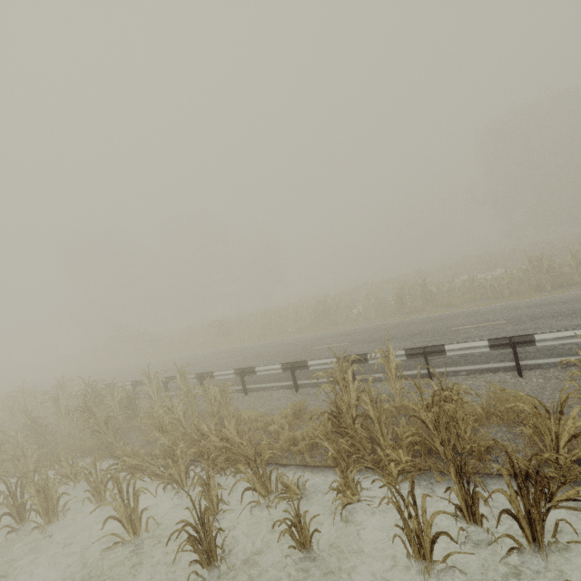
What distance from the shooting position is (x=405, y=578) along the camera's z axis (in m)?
4.05

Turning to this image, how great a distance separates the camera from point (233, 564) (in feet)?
16.2

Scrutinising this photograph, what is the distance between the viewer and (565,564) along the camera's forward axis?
12.2 feet

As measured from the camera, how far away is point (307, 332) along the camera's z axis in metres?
19.0

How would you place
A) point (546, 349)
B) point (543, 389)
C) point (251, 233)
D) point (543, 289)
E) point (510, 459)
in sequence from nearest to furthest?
point (510, 459) < point (543, 389) < point (546, 349) < point (543, 289) < point (251, 233)

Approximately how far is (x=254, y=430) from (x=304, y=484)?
240 centimetres

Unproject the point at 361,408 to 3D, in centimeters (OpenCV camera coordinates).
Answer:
(182, 303, 742)

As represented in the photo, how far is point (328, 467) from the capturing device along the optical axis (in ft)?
19.2

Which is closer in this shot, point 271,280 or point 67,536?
point 67,536

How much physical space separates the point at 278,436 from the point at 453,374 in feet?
16.2

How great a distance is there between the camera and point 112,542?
6.09 m

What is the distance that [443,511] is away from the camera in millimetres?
3496

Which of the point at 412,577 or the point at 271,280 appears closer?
the point at 412,577

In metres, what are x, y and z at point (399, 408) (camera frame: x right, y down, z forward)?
(2.53, 2.72, 6.73)

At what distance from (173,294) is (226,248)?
11244 millimetres

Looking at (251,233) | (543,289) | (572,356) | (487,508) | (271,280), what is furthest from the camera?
(251,233)

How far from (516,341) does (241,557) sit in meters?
7.50

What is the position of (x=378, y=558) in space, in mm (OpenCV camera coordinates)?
(1331, 4076, 4414)
